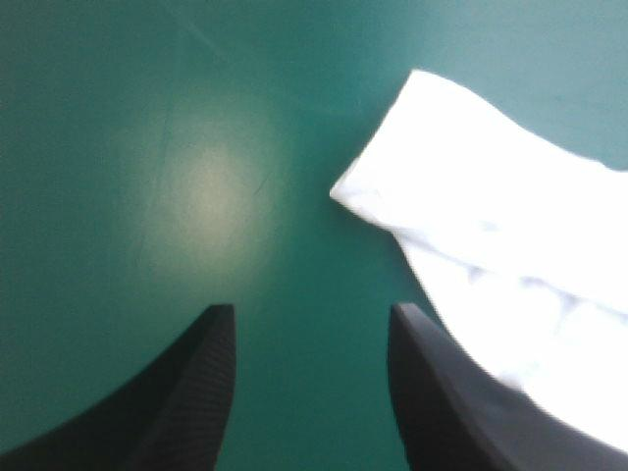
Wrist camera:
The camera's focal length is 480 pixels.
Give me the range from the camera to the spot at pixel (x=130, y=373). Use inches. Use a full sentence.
From the lens, the spot at pixel (x=130, y=373) is about 9.7 inches away.

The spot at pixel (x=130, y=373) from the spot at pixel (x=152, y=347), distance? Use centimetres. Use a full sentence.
The spot at pixel (x=130, y=373) and the spot at pixel (x=152, y=347) sit about 1.9 centimetres from each other.

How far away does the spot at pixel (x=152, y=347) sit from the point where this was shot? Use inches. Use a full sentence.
The camera is separated from the spot at pixel (x=152, y=347) by 9.5 inches.

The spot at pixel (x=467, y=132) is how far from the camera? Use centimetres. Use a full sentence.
The spot at pixel (x=467, y=132) sits 19.3 centimetres from the camera.

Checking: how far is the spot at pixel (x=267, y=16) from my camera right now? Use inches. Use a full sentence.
The camera sees the spot at pixel (x=267, y=16) at a depth of 8.2 inches.

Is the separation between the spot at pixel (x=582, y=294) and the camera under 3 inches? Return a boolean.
False

